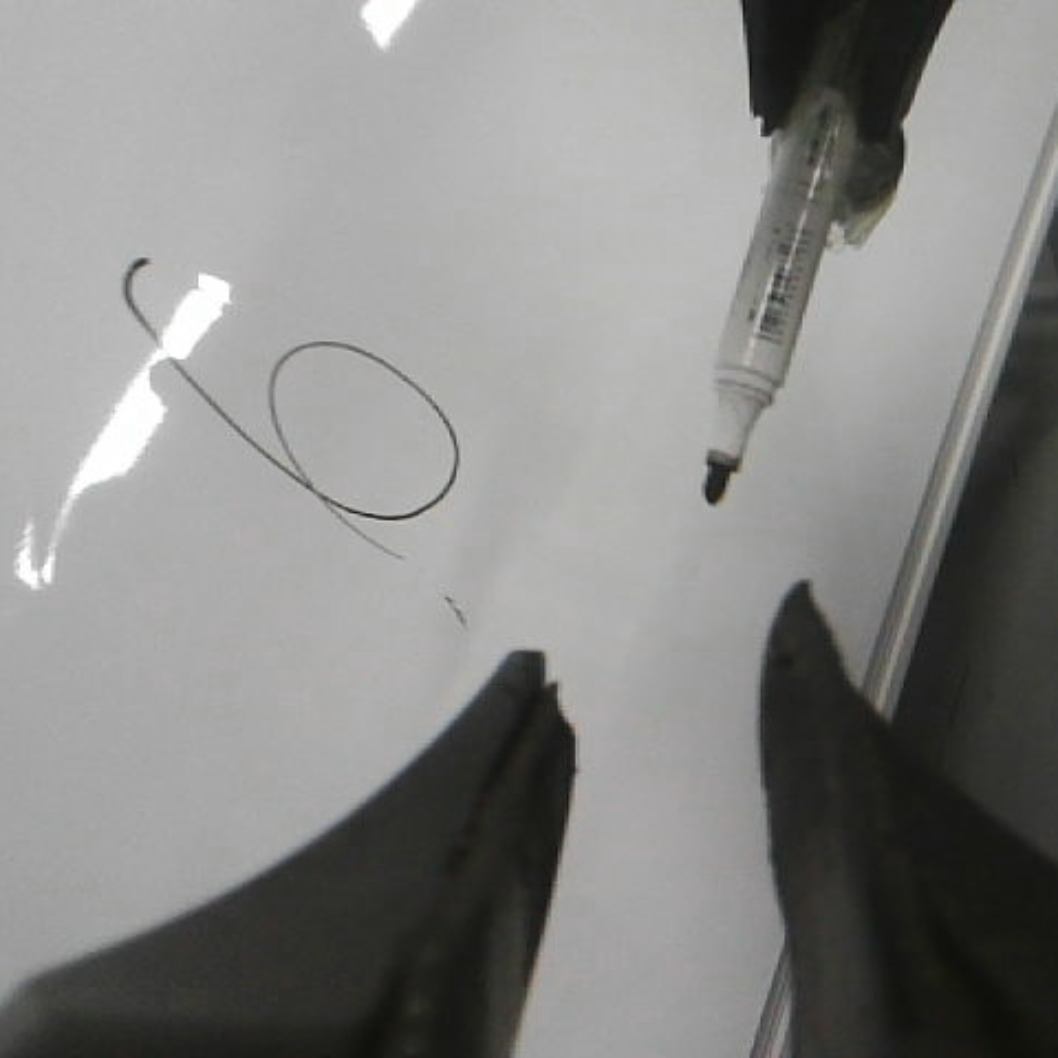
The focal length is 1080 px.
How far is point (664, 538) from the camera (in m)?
0.406
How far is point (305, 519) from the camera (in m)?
0.350
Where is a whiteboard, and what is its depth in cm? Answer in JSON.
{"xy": [501, 197], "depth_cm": 39.3}
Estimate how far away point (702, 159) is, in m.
0.433
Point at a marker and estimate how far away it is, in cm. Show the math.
Position in the image: (814, 148)
Opposite edges: (726, 485), (828, 85)
Apparent span = √((828 − 726)² + (485 − 85)²) = 413 px
Actual span ≈ 8.2 cm
Distance from the camera = focal length × actual span / apparent span = 1080 × 8.2 / 413 = 21.4 cm
